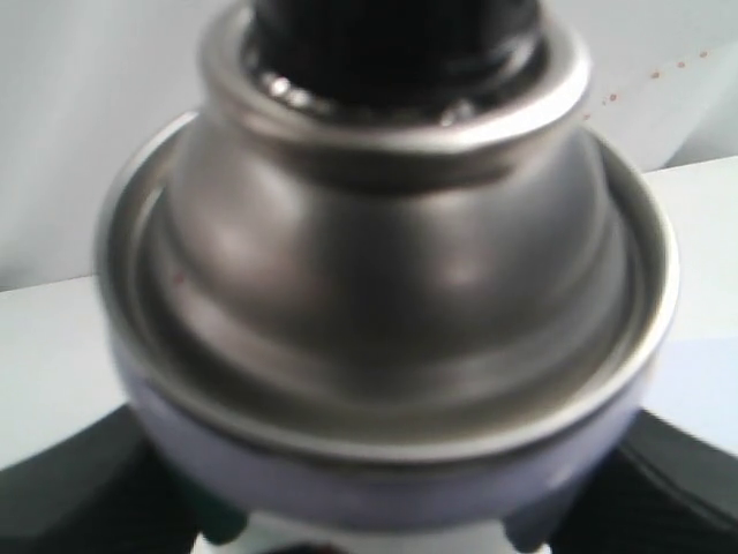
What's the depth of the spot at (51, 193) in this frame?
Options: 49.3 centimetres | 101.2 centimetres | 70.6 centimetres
49.3 centimetres
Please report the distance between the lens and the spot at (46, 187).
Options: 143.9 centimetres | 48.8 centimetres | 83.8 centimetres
48.8 centimetres
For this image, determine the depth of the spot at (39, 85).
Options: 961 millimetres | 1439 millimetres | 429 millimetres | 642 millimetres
429 millimetres
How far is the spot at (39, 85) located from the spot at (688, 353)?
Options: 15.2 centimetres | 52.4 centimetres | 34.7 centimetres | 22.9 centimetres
52.4 centimetres
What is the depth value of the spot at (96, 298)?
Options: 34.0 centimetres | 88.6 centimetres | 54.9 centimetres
54.9 centimetres
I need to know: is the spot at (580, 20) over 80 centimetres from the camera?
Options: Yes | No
No
